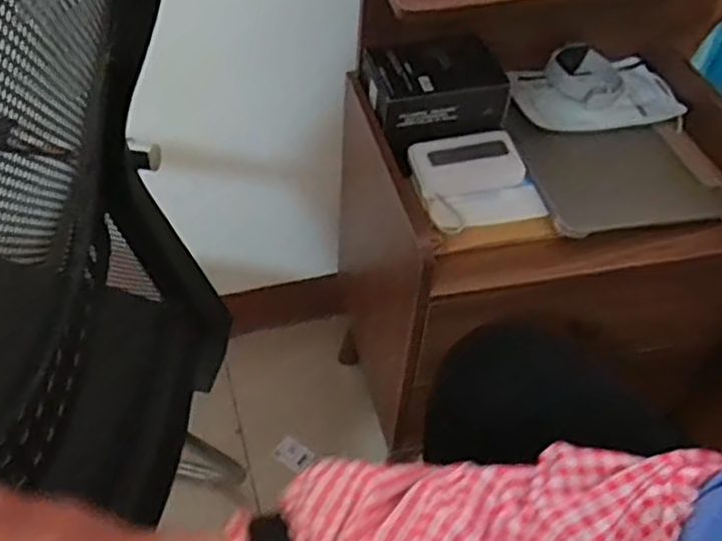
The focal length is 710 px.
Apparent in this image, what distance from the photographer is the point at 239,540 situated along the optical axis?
0.374 meters

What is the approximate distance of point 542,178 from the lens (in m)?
0.754

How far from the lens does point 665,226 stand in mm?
740

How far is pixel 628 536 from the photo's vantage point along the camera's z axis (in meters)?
0.320

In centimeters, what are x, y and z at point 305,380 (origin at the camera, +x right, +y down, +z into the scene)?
(-9.5, 18.1, 114.8)

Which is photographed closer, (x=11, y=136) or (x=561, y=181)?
(x=11, y=136)

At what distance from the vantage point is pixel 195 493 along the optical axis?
1.008m

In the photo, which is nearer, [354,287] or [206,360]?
[206,360]

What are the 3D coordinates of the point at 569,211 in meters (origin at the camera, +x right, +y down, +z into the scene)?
(0.199, -0.055, 0.741)

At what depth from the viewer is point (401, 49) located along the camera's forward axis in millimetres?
779

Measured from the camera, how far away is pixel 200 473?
3.170 feet

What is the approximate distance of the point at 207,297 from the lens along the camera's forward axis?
640 mm

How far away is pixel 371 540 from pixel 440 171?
44.8cm

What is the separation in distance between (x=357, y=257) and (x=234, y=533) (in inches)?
23.74

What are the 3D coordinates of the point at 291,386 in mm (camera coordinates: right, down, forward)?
(-118, 191, 1144)

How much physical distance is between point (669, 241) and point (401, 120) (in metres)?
0.282

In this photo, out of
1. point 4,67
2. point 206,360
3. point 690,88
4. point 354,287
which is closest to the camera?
point 4,67

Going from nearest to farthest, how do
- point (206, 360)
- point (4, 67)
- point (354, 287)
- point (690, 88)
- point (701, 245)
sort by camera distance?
point (4, 67)
point (206, 360)
point (701, 245)
point (690, 88)
point (354, 287)

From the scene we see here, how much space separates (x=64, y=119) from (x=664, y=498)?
0.371 m

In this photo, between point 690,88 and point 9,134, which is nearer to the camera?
point 9,134

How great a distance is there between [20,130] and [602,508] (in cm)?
36.8

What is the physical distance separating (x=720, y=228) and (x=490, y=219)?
214 millimetres

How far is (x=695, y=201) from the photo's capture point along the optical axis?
75.1 cm
